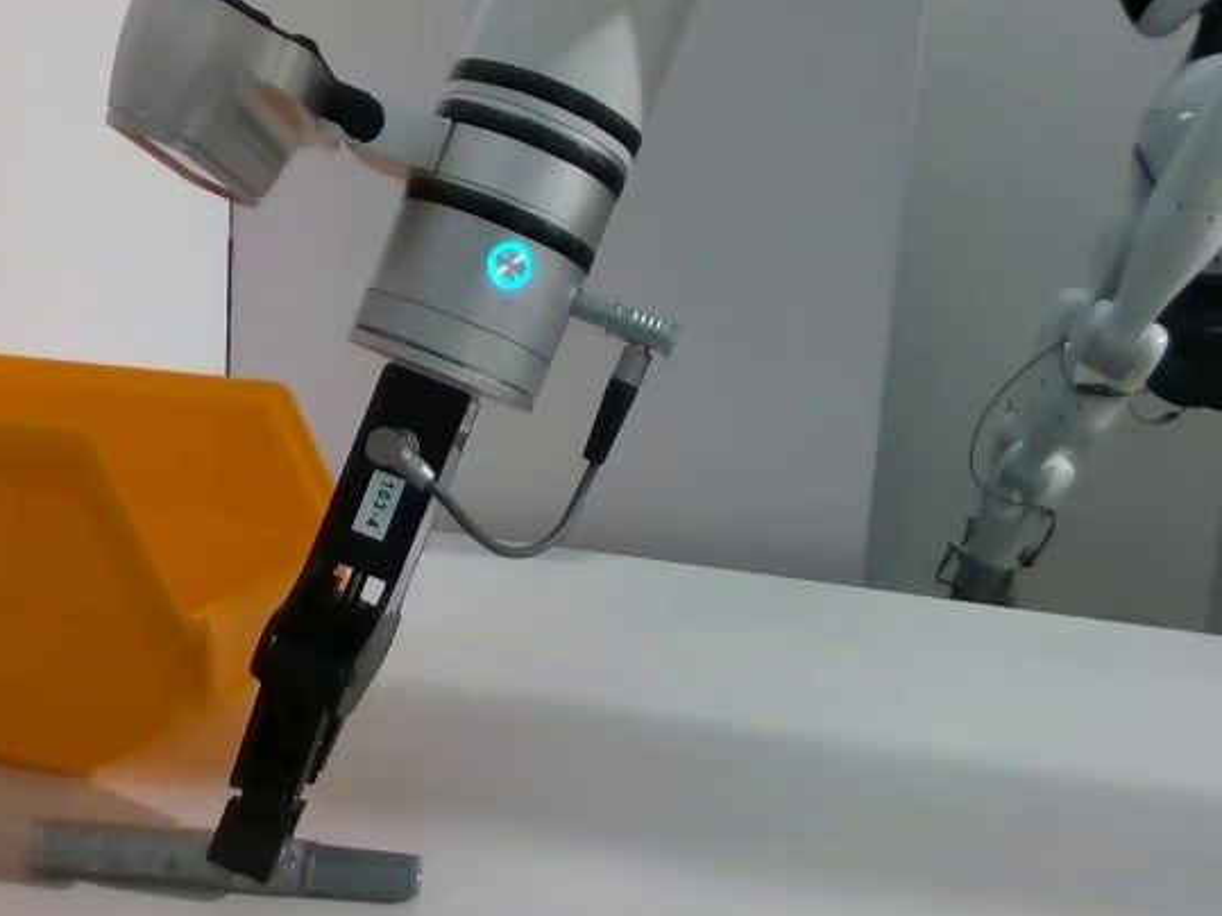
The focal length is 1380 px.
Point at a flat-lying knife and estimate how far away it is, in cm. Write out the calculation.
Location: (352, 874)
Edge pixels: (28, 848), (419, 876)
Span in the image = √((419 − 28)² + (876 − 848)²) = 392 px
Actual span ≈ 11.3 cm
Depth = focal length × actual span ÷ span in the image = 1380 × 11.3 ÷ 392 = 39.8 cm
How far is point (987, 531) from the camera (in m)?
1.94
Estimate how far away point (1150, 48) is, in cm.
207.7
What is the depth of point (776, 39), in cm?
76.8
